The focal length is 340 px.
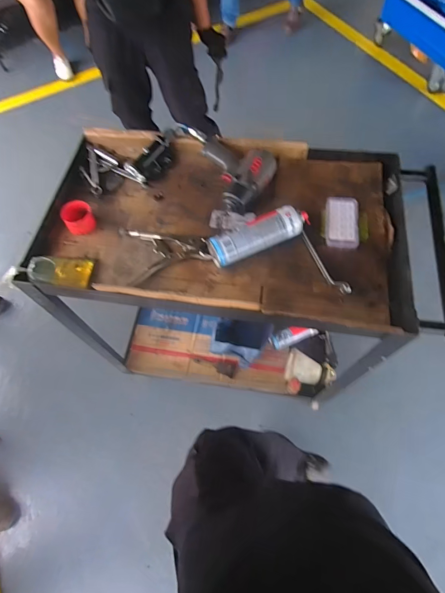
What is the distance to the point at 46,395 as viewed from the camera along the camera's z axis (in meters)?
1.478

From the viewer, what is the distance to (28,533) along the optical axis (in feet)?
4.233

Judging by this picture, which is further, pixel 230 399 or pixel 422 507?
pixel 422 507

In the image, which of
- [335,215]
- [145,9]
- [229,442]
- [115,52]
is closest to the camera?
[335,215]

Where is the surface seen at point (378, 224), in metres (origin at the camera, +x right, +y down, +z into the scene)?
(0.349, -0.162, 0.776)

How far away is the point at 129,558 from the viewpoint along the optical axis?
1.256m

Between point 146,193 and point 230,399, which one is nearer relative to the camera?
point 146,193

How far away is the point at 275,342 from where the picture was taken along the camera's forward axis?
140.8 cm

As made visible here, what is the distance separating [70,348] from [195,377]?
580 mm

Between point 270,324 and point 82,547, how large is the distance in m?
1.092

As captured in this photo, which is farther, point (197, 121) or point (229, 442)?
point (197, 121)

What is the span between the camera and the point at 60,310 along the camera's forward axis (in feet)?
3.210

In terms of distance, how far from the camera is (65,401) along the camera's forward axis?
1.447m

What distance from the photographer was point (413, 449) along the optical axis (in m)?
1.698

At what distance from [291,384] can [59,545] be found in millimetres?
1048

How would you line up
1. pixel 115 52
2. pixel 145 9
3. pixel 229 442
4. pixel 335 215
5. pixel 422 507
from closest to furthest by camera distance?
pixel 335 215
pixel 229 442
pixel 145 9
pixel 115 52
pixel 422 507

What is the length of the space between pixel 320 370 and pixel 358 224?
69.7cm

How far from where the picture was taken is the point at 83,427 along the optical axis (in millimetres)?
1390

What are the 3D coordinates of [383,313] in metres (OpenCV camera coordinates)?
(0.319, 0.034, 0.692)

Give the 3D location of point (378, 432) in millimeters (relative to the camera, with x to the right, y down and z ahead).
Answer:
(775, 676, 1746)

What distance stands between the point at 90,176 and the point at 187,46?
0.874m

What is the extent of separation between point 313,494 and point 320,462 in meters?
0.623

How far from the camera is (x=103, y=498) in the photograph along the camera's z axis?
1.331m
